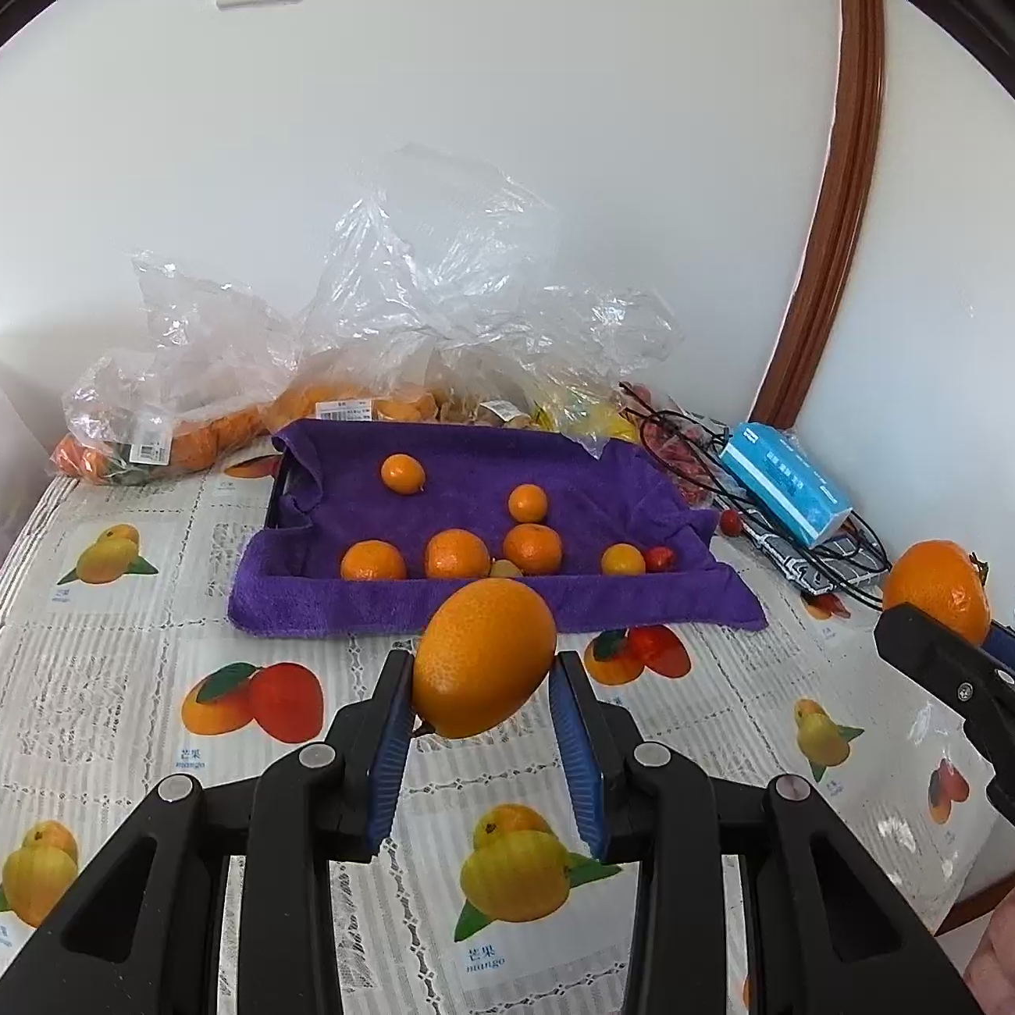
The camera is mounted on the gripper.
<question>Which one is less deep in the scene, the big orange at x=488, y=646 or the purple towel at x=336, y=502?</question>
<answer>It looks like the big orange is nearer.</answer>
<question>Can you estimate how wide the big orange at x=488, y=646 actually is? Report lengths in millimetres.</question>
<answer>Just about 41 mm.</answer>
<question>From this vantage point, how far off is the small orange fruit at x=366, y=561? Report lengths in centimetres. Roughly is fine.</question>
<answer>It's roughly 28 cm from the lens.</answer>
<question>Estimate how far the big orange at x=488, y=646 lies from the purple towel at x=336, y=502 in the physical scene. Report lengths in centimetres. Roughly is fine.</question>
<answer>I get 29 cm.</answer>
